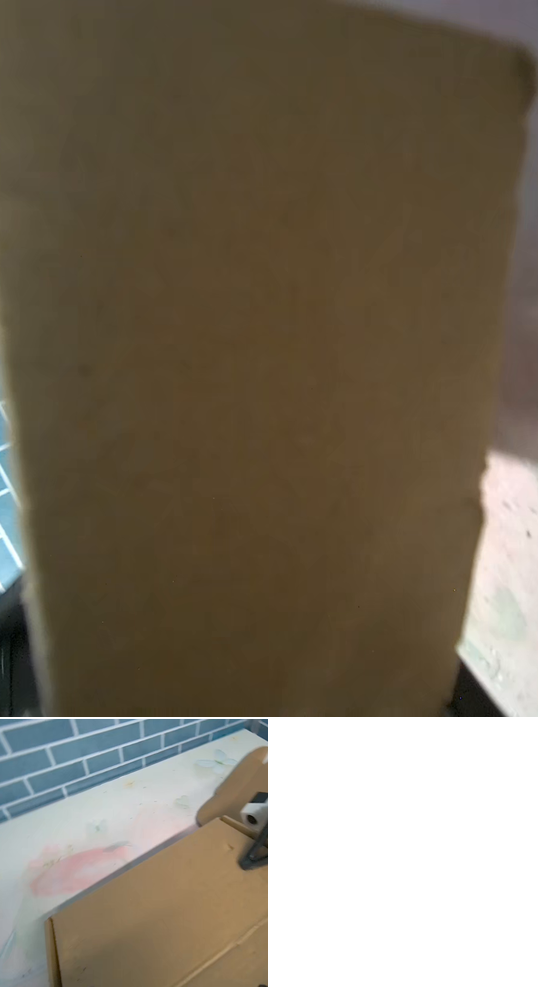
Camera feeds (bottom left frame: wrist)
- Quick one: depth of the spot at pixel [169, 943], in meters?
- 0.202 meters.
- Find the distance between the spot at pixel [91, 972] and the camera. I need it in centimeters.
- 21.6 centimeters.
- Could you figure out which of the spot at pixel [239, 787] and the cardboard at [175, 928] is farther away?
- The spot at pixel [239, 787].
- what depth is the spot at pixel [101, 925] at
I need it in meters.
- 0.254 meters.
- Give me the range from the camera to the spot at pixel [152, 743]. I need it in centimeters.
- 58.5 centimeters.
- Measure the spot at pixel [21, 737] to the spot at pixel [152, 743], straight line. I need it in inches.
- 11.6 inches.
